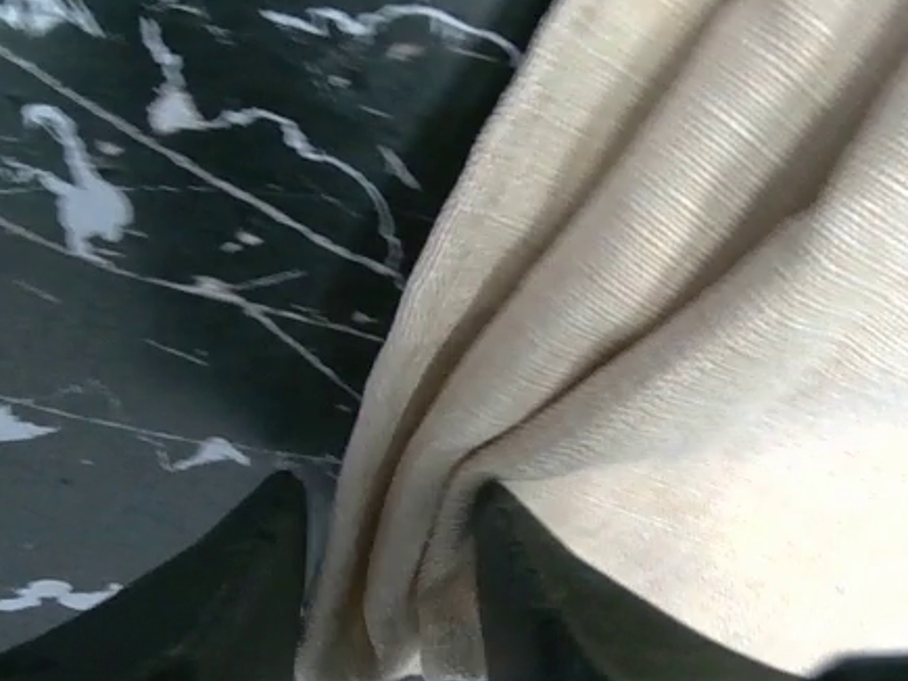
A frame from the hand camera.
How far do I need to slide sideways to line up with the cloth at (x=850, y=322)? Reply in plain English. The horizontal offset in the image from the tool tip to the cloth is 6.3cm to the right.
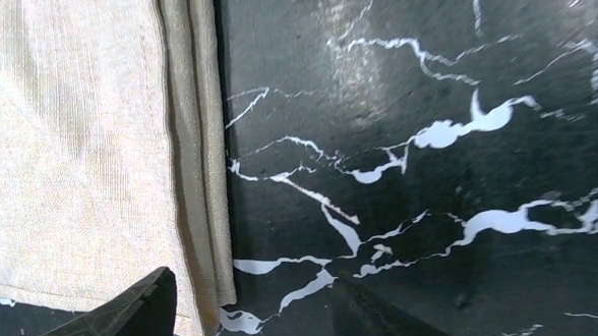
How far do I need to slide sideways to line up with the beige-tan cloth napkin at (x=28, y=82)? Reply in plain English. The horizontal offset in the image from the tool tip to the beige-tan cloth napkin is 9.7cm to the left.
